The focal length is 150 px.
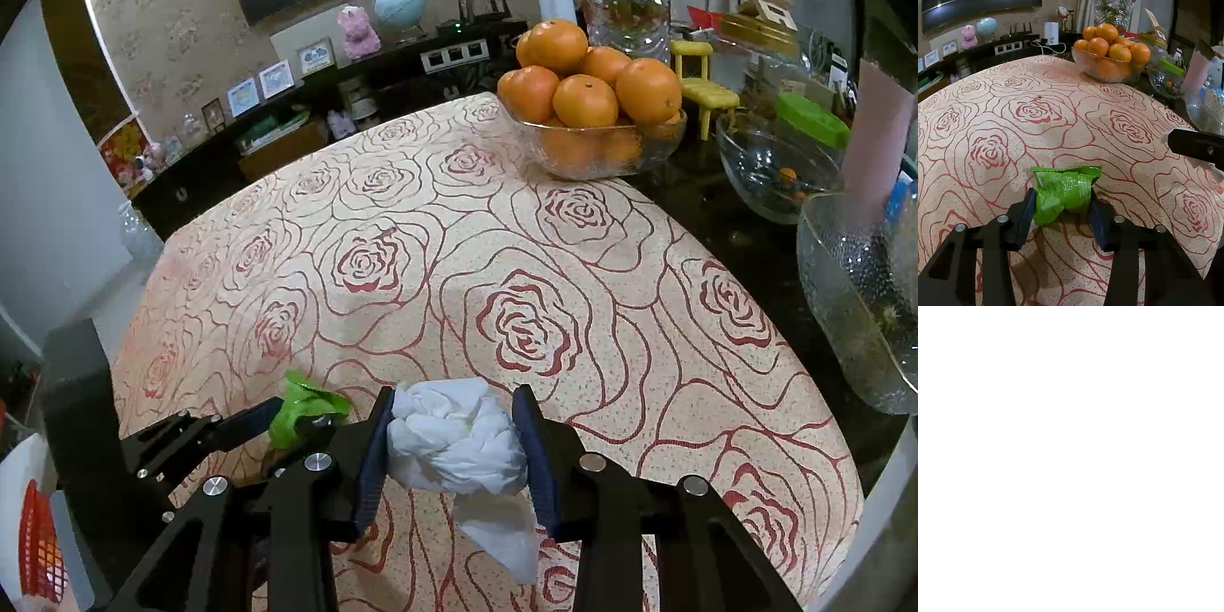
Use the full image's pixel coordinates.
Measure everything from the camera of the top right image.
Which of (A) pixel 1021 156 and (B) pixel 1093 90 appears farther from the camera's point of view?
(B) pixel 1093 90

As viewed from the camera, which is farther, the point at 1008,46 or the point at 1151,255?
the point at 1008,46

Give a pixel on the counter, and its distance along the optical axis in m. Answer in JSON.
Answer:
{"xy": [1035, 131], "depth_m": 0.178}

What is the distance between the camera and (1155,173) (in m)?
0.15

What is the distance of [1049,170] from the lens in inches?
4.90

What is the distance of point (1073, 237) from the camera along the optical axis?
0.10m

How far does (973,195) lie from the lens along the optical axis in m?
0.12

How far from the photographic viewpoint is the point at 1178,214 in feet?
0.39

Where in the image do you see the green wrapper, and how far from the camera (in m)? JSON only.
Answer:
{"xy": [1065, 191], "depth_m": 0.109}

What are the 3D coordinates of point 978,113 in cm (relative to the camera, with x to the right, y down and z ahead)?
(-15.2, -6.7, 19.9)

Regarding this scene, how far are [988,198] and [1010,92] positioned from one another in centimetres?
20.8

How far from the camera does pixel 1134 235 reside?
6.4 cm

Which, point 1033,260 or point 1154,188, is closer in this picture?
point 1033,260

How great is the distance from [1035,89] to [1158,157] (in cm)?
23.8

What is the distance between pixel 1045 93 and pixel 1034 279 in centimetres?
26.6

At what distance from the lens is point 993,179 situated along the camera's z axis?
0.425ft

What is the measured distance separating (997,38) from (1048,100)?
1291 mm

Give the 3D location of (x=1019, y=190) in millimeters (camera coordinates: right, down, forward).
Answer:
(-47, 34, 126)

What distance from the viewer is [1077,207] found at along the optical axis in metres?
0.10
